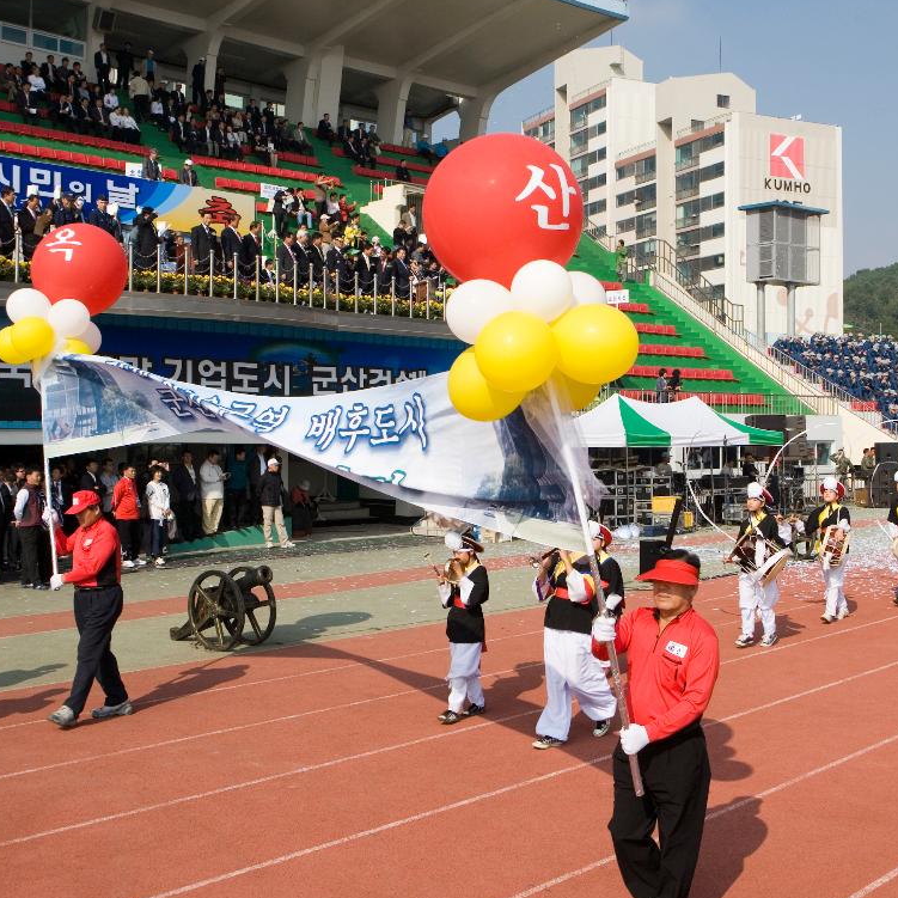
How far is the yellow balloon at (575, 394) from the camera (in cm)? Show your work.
Endpoints: (550, 382), (598, 397)
Real size: about 31.6 cm
Apparent size = sqrt((598 - 550)^2 + (397 - 382)^2) = 50 px
Focal length: about 1050 px
Distance from the camera = focal length * real size / apparent size = 1050 * 31.6 / 50 = 663.6 cm
